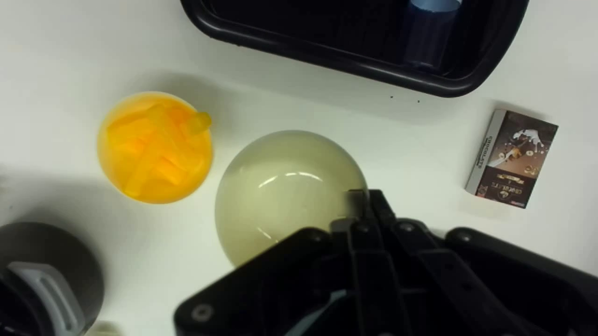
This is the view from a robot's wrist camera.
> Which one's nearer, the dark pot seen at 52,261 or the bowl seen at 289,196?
the bowl
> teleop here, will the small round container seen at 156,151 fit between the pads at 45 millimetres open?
no
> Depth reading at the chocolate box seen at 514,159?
291 millimetres
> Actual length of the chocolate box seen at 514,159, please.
76 millimetres
